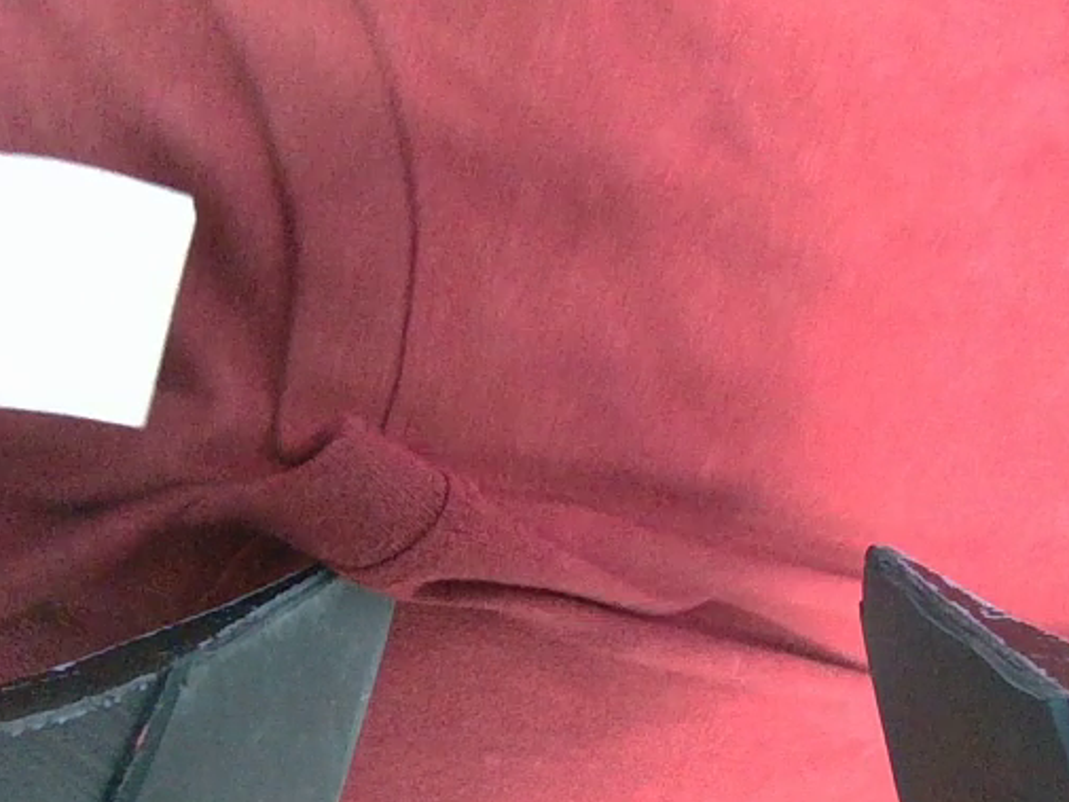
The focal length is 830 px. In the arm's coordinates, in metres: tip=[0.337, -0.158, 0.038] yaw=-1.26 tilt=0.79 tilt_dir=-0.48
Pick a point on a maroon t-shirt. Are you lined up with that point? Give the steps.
Maroon t-shirt: pixel (629, 286)
Where the gripper would land if it went straight down: (570, 525)
Gap right in the picture ≈ 0.014 m
Gap up in the picture ≈ 0.046 m
Picture right, in the arm's axes = (cos(yaw), sin(yaw)) = (cos(-1.26), sin(-1.26)) = (0.306, -0.952)
Picture up, in the arm's axes = (-sin(yaw), cos(yaw)) = (0.952, 0.306)
Move = gap right × picture right + gap up × picture up = 0.014 × (0.306, -0.952) + 0.046 × (0.952, 0.306) = (0.048, 0.001) m
Goal = tip + move = (0.337, -0.158) + (0.048, 0.001) = (0.385, -0.157) m
Distance to move = √(0.048² + 0.001²) = 0.048 m
Lined up (within 0.02 m)? 0.048 ≥ 0.02, so no
